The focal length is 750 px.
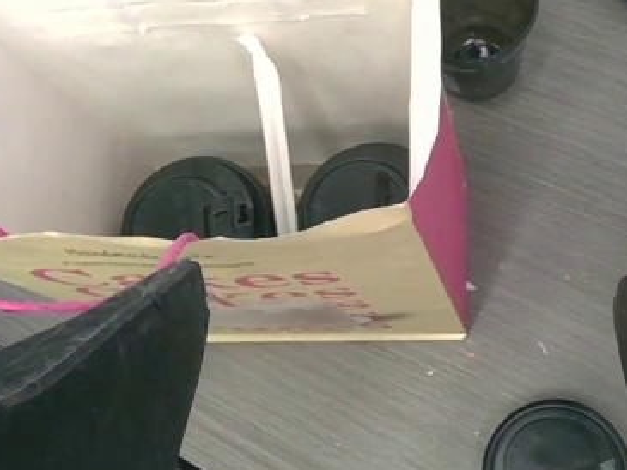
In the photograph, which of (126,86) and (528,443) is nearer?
(126,86)

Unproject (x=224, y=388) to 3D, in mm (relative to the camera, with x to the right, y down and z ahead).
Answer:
(-59, 106, 538)

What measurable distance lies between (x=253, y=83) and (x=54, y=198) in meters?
0.119

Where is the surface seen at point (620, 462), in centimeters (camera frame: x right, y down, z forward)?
(18.8, 14.0, 43.8)

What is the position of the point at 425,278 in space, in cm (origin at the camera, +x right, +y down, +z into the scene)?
(5.2, 2.0, 33.7)

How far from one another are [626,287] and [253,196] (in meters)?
0.321

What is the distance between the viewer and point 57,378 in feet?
0.317

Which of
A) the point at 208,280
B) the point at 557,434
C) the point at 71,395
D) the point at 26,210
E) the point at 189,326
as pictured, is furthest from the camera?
the point at 557,434

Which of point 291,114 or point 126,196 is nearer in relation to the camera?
point 291,114

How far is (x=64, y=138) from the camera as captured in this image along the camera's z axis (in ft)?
1.361

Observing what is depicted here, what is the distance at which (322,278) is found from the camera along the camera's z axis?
0.318 metres

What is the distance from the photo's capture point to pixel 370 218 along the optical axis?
0.840 ft

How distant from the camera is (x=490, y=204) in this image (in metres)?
0.517

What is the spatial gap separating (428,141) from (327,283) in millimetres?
93

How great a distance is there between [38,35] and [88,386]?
29.9 cm

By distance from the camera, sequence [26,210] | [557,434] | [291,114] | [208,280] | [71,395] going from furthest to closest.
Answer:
[557,434], [291,114], [26,210], [208,280], [71,395]

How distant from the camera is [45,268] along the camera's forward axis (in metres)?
0.329

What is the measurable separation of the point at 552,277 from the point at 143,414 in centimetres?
41.6

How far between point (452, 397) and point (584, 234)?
0.143 metres

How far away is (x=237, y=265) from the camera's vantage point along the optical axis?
0.296m

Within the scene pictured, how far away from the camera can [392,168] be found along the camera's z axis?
0.422 metres

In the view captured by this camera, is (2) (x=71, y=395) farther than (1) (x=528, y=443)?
No

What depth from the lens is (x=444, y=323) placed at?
0.454m
